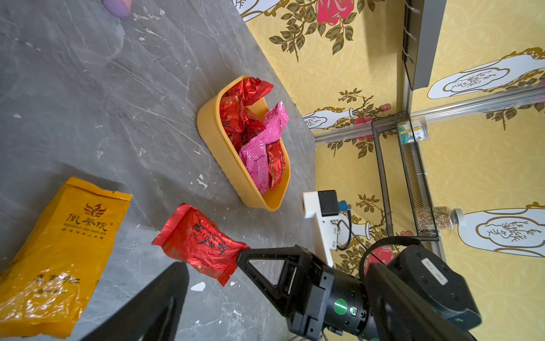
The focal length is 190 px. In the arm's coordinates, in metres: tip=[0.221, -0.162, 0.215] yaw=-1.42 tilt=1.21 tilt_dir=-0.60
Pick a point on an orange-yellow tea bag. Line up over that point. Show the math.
Orange-yellow tea bag: at (50, 278)
Going straight down, the gripper lands at: (110, 251)
Offset right in the image: about -0.036 m
Offset up in the image: about -0.014 m
Image right, in the arm's axes = (cos(yaw), sin(yaw)) = (cos(-1.42), sin(-1.42)) = (0.150, -0.989)
Image up, in the arm's axes = (-sin(yaw), cos(yaw)) = (0.989, 0.150)
Move = offset right * image right + offset up * image up = -0.036 * (0.150, -0.989) + (-0.014) * (0.989, 0.150) = (-0.019, 0.034) m
Goal = tip + move = (0.221, -0.162) + (-0.019, 0.034) = (0.202, -0.128) m
Length of the move = sqrt((-0.019)^2 + 0.034^2) = 0.039 m
Lined up already (within 0.02 m)? 0.039 >= 0.02, so no
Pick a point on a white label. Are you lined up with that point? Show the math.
White label: at (426, 262)
Going straight down, the gripper lands at: (110, 251)
Offset right in the image: about 0.154 m
Offset up in the image: about -0.011 m
Image right, in the arm's axes = (cos(yaw), sin(yaw)) = (cos(-1.42), sin(-1.42)) = (0.150, -0.989)
Image up, in the arm's axes = (-sin(yaw), cos(yaw)) = (0.989, 0.150)
Move = offset right * image right + offset up * image up = 0.154 * (0.150, -0.989) + (-0.011) * (0.989, 0.150) = (0.012, -0.154) m
Goal = tip + move = (0.221, -0.162) + (0.012, -0.154) = (0.233, -0.316) m
Length of the move = sqrt(0.012^2 + (-0.154)^2) = 0.154 m
Lined up (within 0.02 m)? 0.154 >= 0.02, so no
